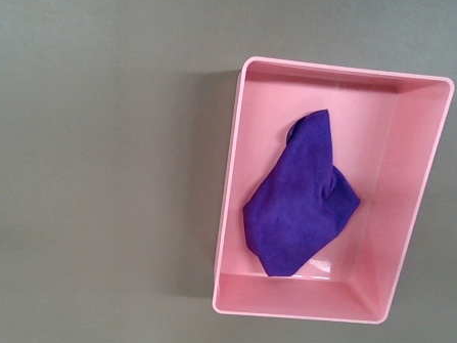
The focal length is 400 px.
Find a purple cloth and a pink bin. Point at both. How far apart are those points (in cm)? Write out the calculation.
Purple cloth: pixel (304, 204), depth ≈ 55.7 cm
Pink bin: pixel (387, 115), depth ≈ 54.8 cm
Gap in the image plane ≈ 16.9 cm
Depth gap = 55.7 − 54.8 = 0.9 cm
Straight-line distance = √(gap in the image plane² + depth gap²) = √(16.9² + 0.9²) = 16.9 cm
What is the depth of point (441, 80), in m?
0.440
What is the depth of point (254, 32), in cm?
51.0
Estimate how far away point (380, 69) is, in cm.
52.6
